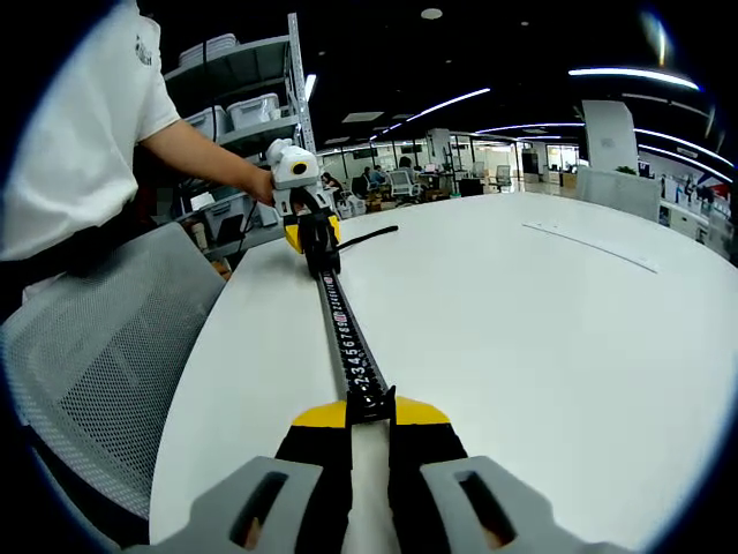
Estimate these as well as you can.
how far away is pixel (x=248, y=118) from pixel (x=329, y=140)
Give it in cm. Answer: 512.0 centimeters
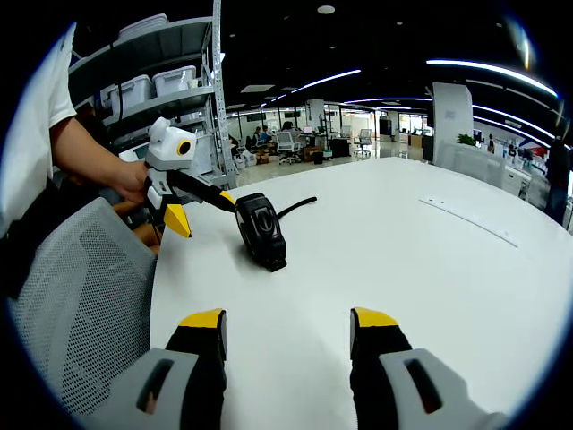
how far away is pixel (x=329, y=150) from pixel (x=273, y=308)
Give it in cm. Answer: 473.7 centimeters
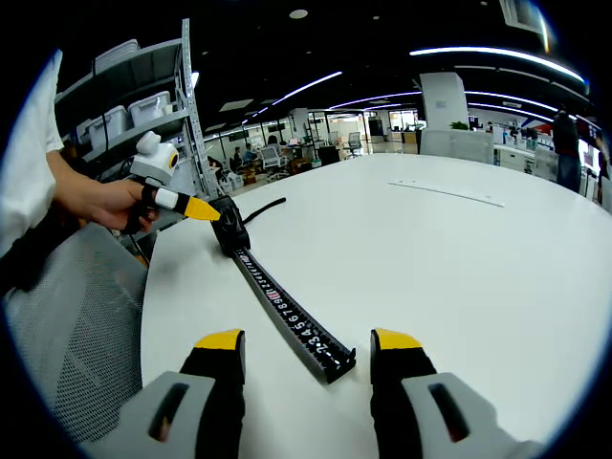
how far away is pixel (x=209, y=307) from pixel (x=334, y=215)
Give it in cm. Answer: 25.3 centimeters
